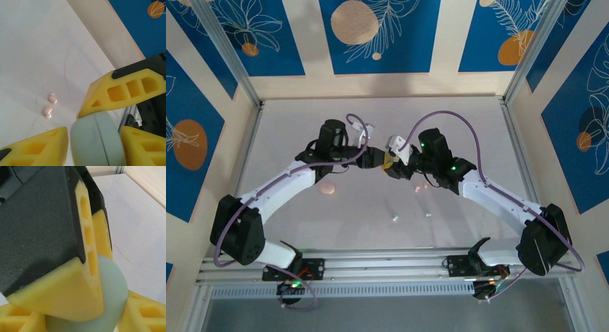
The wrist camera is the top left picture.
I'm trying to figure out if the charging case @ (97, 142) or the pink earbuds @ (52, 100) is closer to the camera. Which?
the charging case
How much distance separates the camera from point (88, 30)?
27.3 in
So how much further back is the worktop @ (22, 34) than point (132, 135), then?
11.5 in
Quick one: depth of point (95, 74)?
20.4 in
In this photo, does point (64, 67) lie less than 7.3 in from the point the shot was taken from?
no
